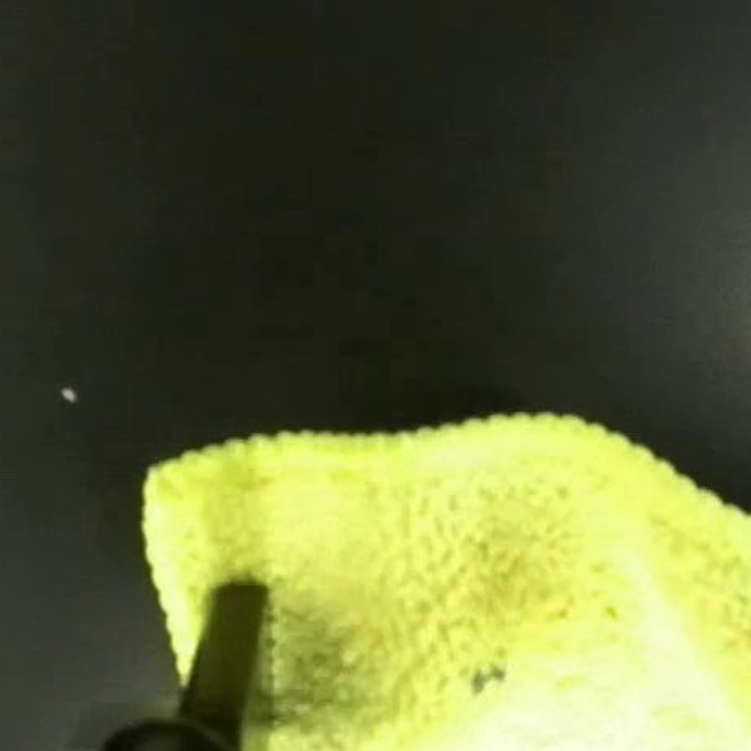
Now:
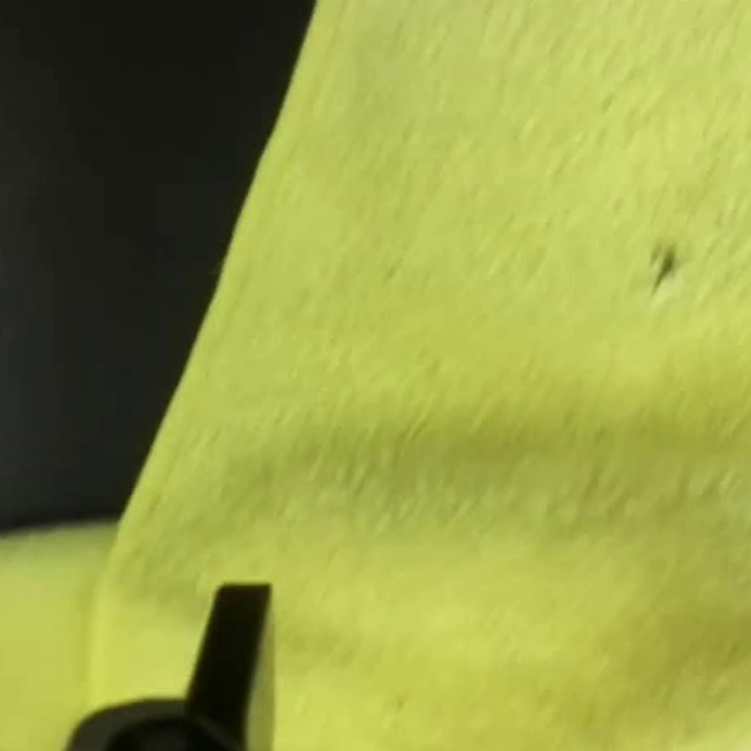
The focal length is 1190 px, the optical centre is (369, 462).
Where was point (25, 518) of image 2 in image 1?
out of view
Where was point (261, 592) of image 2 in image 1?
on the gripper
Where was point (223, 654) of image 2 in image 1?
on the gripper
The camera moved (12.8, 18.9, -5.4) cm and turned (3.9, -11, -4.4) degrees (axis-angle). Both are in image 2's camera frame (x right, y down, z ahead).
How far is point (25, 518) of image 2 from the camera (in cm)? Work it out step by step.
In image 1: out of view, so can't triangulate
Depth ≈ 25.0 cm
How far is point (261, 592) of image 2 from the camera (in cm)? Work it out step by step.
In image 1: it moves with the camera, so can't triangulate
Depth ≈ 15.3 cm
